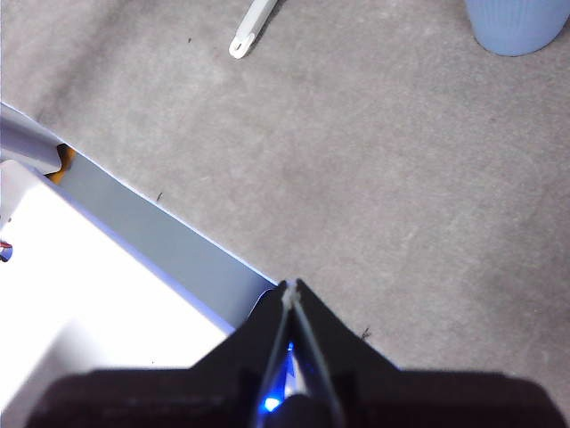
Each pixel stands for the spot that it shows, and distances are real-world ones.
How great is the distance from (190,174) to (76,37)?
26.0 cm

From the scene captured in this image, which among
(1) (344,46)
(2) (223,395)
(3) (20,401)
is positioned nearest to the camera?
(2) (223,395)

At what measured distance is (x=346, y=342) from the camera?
0.079 m

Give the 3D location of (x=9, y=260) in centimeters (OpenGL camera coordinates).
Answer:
(-30.5, -5.2, -43.5)

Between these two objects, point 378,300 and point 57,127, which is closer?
point 378,300

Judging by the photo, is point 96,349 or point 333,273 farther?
point 96,349

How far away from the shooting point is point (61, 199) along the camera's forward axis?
42.2cm

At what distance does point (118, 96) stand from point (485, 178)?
35.9 cm

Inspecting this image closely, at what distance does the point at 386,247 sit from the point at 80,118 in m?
0.358

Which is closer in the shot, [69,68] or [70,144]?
[70,144]

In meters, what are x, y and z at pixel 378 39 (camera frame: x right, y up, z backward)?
(0.067, 0.134, -0.313)

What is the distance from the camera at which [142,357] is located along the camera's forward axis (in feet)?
1.110

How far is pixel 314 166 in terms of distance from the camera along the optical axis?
12.25 inches

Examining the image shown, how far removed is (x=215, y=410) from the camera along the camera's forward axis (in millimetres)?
43

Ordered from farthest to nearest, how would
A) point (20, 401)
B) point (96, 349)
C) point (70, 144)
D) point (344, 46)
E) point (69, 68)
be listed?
point (69, 68), point (70, 144), point (20, 401), point (96, 349), point (344, 46)

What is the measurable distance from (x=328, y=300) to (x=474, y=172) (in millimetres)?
130

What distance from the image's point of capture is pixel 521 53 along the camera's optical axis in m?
0.264

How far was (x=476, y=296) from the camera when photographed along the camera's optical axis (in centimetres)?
24.7

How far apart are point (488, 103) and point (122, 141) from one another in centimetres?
32.9

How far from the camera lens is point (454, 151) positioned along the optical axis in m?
0.271

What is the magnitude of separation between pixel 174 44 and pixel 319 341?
1.305ft

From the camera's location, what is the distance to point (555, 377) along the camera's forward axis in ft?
0.729

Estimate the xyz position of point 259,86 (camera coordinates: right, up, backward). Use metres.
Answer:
(-0.028, 0.109, -0.350)
